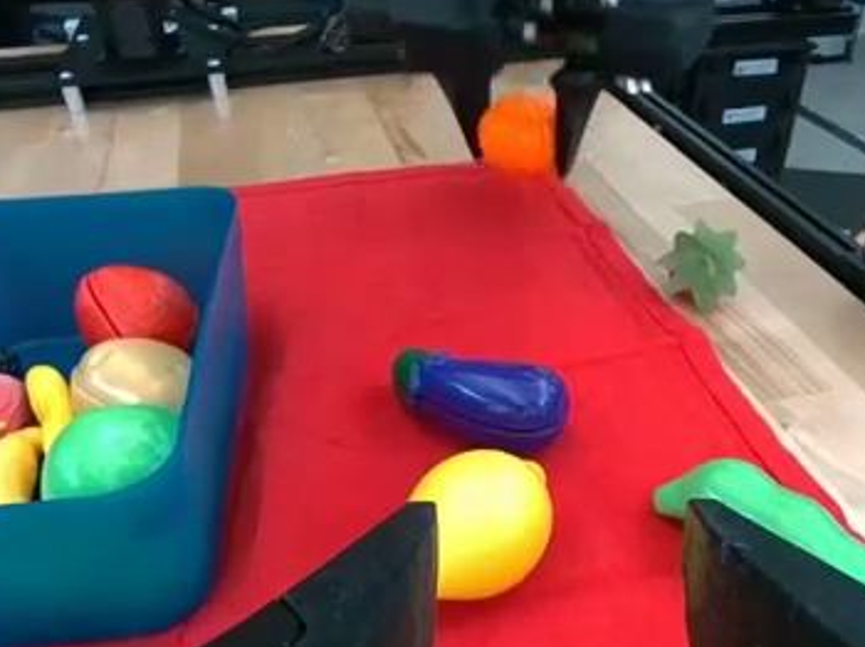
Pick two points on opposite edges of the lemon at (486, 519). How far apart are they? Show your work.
Actual span ≈ 4.2 cm
Opposite edges: (467, 453), (507, 588)
Span in the image = √((507 − 467)² + (588 − 453)²) = 141 px
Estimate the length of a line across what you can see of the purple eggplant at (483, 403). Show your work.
Actual span ≈ 6.4 cm
Opposite edges: (402, 394), (569, 413)
Span in the image = √((569 − 402)² + (413 − 394)²) = 168 px
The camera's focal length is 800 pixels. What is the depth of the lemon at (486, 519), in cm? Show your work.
Depth = focal length × actual span / span in the image = 800 × 4.2 / 141 = 23.8 cm
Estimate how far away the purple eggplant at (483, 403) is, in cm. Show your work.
Depth = focal length × actual span / span in the image = 800 × 6.4 / 168 = 30.5 cm
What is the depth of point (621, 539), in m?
0.27
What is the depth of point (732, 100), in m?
0.76
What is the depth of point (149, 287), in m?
0.32
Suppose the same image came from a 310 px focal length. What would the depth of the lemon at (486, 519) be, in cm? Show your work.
Depth = focal length × actual span / span in the image = 310 × 4.2 / 141 = 9.2 cm
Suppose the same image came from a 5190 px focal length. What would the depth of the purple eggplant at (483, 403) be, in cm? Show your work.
Depth = focal length × actual span / span in the image = 5190 × 6.4 / 168 = 197.7 cm
